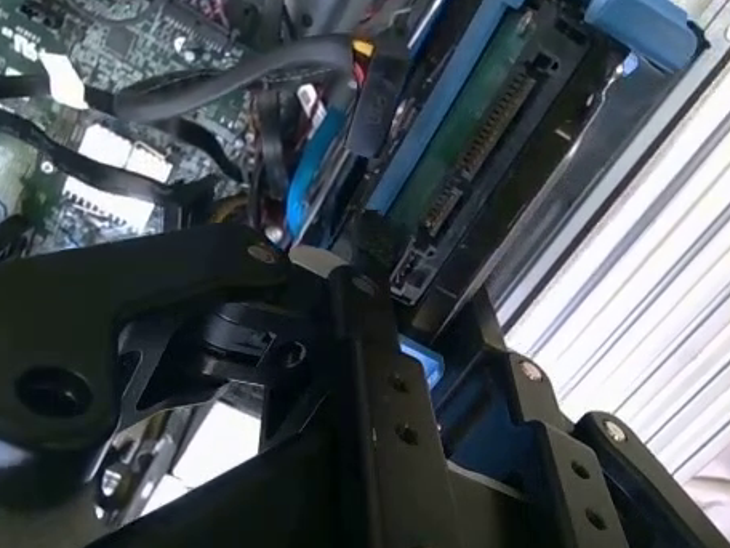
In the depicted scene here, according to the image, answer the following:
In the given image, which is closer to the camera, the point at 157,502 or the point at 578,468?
the point at 578,468

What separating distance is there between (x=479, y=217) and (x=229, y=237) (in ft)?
0.177

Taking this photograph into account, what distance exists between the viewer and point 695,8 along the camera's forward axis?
0.535ft

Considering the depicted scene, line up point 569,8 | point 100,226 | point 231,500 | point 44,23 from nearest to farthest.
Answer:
point 231,500
point 569,8
point 44,23
point 100,226

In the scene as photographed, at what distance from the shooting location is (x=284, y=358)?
0.107 metres

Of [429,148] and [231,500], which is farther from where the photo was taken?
[429,148]

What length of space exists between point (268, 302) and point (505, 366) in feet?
0.152

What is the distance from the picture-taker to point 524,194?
130 millimetres

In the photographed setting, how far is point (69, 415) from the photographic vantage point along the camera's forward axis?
0.220 feet

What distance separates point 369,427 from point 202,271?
3.6cm

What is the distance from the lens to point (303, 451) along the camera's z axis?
0.271 ft

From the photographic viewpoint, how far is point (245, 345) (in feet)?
0.339

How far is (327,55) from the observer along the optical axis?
0.132 meters

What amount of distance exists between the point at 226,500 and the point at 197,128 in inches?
6.69

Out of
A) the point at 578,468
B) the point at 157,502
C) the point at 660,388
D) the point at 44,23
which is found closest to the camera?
the point at 578,468

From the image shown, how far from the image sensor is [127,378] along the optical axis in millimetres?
88

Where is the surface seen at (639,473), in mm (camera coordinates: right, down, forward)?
(46, 33, 102)

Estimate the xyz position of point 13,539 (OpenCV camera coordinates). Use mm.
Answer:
(-35, 26, 63)

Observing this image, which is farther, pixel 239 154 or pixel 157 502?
pixel 239 154

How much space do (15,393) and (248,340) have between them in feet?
0.138

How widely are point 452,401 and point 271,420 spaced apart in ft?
0.132

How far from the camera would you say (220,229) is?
109 mm

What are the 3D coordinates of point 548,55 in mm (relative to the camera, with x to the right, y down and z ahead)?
(37, -44, 128)
